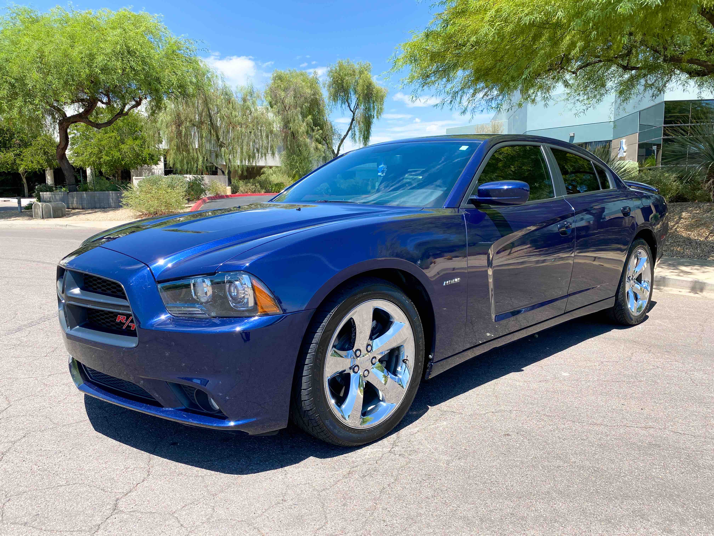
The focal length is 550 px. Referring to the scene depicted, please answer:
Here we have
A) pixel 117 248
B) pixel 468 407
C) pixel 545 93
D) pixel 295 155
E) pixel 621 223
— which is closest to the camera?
pixel 117 248

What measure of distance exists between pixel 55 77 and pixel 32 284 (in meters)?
16.8

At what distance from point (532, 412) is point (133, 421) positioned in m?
2.32

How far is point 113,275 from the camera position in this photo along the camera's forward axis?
8.52ft

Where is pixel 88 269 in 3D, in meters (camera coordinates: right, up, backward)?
(-1.33, -0.01, -2.75)

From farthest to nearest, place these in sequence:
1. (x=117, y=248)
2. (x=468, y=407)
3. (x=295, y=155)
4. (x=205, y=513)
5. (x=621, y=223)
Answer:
(x=295, y=155), (x=621, y=223), (x=468, y=407), (x=117, y=248), (x=205, y=513)

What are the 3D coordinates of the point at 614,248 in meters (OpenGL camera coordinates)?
(2.16, 0.16, -4.64)

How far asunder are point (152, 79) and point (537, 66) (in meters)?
17.1

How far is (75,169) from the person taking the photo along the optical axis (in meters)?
42.6

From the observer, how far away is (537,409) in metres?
3.34

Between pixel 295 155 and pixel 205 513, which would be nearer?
pixel 205 513

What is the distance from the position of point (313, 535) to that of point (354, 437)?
0.70 m

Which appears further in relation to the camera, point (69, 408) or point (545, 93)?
point (545, 93)

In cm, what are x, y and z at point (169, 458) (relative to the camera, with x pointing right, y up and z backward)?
(-93, -94, -273)

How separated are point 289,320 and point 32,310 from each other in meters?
4.52

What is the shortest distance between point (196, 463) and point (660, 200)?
500 cm

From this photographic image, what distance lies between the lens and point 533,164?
4.15m

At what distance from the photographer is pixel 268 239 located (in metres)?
2.62

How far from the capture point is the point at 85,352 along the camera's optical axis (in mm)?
2719

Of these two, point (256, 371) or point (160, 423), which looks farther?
point (160, 423)

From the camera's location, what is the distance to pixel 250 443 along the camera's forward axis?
294cm

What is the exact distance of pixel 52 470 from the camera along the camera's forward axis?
2.63m

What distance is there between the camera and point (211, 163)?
3500 cm
